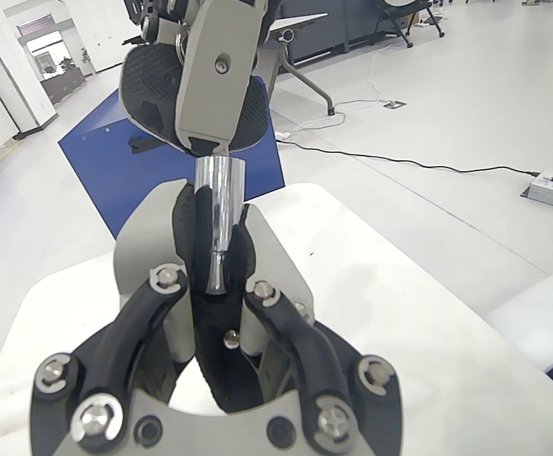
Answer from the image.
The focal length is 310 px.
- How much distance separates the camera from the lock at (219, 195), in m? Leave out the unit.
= 0.111
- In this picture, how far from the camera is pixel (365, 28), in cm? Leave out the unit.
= 407.4
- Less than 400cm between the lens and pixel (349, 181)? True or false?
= True.
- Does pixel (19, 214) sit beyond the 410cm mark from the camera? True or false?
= False.
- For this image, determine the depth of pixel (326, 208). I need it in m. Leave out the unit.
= 0.556
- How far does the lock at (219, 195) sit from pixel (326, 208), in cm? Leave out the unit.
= 45.8
